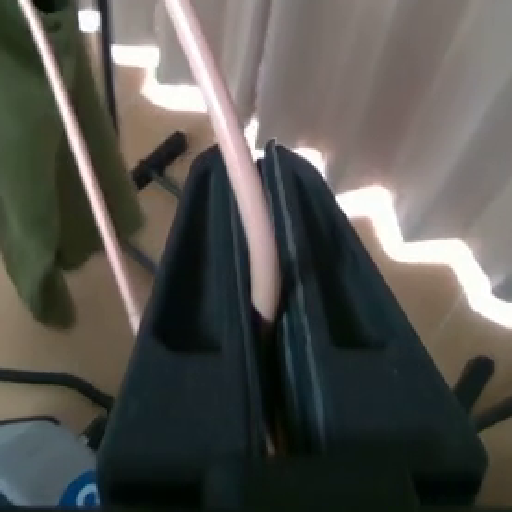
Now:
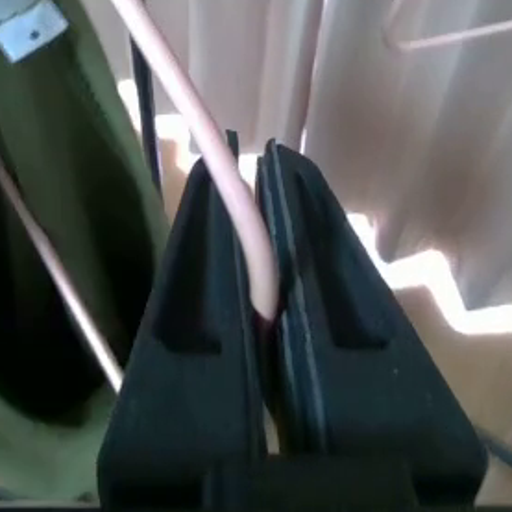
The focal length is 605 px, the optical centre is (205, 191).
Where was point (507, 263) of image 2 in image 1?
[439, 199]
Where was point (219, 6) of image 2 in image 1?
out of view
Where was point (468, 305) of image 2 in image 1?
[406, 237]
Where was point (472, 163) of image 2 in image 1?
[411, 95]
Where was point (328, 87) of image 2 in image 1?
[284, 11]
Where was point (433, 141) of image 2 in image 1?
[377, 71]
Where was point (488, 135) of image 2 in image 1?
[427, 67]
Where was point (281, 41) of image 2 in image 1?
out of view
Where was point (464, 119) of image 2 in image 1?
[406, 49]
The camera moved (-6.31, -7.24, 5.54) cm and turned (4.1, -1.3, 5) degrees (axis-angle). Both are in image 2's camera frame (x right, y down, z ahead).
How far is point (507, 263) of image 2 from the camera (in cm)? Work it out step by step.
Match in image 1: (439, 199)
Lens distortion: small
Corrected for the turn = (439, 199) rotated by (-4.1, 1.3, -5) degrees = (457, 221)
Disparity in x = 457 - 507 = -50 px
Pixels from centre = 457 - 205 = 252 px
Depth = (focal length · move right - pixels from centre · move ahead) / disparity = (605 · (-6.31) - 252 · 5.54) / (-50) = (-3817.55 - 1396.08) / (-50) = -5213.63 / (-50) = 104.3 cm
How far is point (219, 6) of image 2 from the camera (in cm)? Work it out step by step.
Match in image 1: out of view, so can't triangulate
Estimated depth ≈ 92.7 cm
